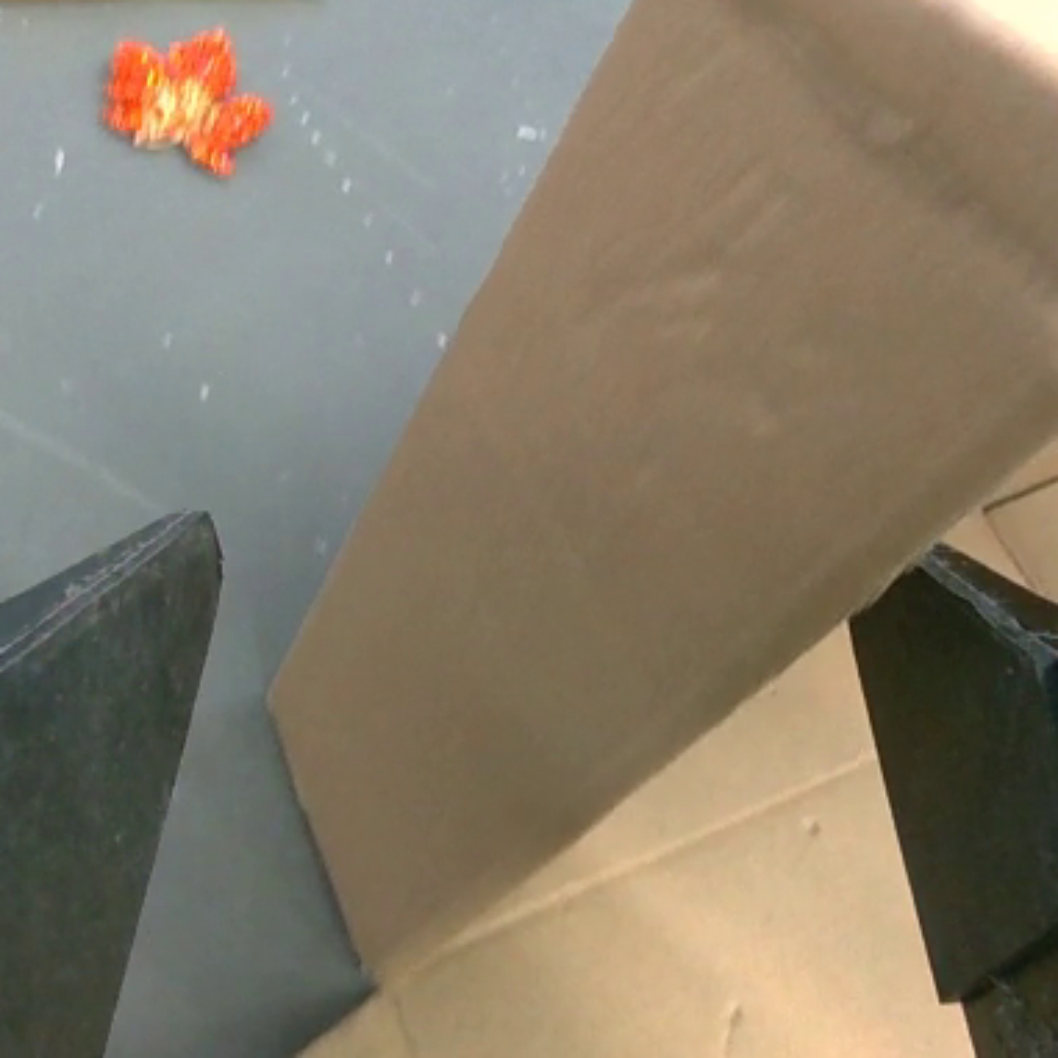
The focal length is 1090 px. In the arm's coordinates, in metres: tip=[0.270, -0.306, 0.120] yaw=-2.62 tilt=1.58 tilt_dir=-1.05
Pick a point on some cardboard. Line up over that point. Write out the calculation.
Cardboard: at (887, 251)
Where the gripper would land: (523, 538)
Offset right in the image ≈ 0.003 m
Offset up in the image ≈ -0.011 m (measured parallel to the ground, though from here the point appears above the landing spot)
Image right, in the arm's axes = (cos(yaw), sin(yaw)) = (cos(-2.62), sin(-2.62)) = (-0.867, -0.498)
Image up, in the arm's axes = (-sin(yaw), cos(yaw)) = (0.498, -0.867)
Move = offset right · image right + offset up · image up = 0.003 · (-0.867, -0.498) + (-0.011) · (0.498, -0.867) = (-0.008, 0.008) m
Goal = tip + move = (0.270, -0.306) + (-0.008, 0.008) = (0.262, -0.298) m
Distance to move = √((-0.008)² + 0.008²) = 0.011 m
Already lined up (within 0.02 m)? 0.011 < 0.02, so yes
